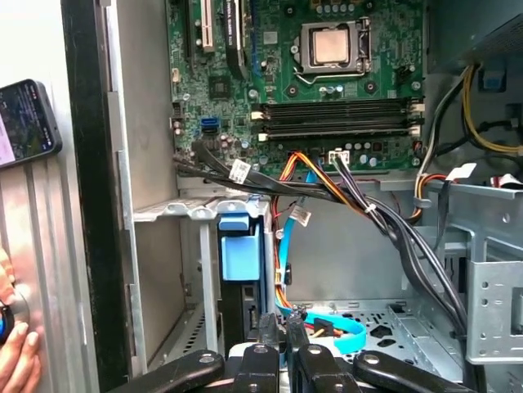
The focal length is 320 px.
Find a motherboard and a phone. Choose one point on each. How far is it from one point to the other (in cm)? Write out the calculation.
Motherboard: pixel (274, 78), depth: about 31.3 cm
Phone: pixel (29, 137), depth: about 33.8 cm
Difference in the image plane: about 26.3 cm
Depth difference = 33.8 - 31.3 = 2.5 cm
Distance = sqrt(difference in the image plane^2 + depth difference^2) = sqrt(26.3^2 + 2.5^2) = 26.4 cm
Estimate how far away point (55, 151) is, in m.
0.341
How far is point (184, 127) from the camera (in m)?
0.322
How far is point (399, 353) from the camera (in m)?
0.268
